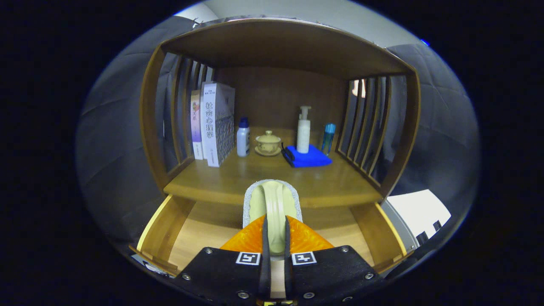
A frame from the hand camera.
How far away does the blue cap located at x=244, y=122 sit from the point where this was shot?
[A] 78.0 cm [B] 39.4 cm
Answer: [B]
What distance separates pixel x=295, y=258 from the camera?
[A] 10.7 cm [B] 6.2 cm
Answer: [B]
distance camera the blue cloth located at x=312, y=159
[A] 20.3 cm [B] 10.0 cm [C] 41.2 cm
Answer: [C]
What's the as-the-crow-flies distance from the countertop stand upright books located at x=216, y=123 to the blue cloth located at x=312, y=159?
[A] 61.6 cm [B] 128.7 cm [C] 29.4 cm
Answer: [C]
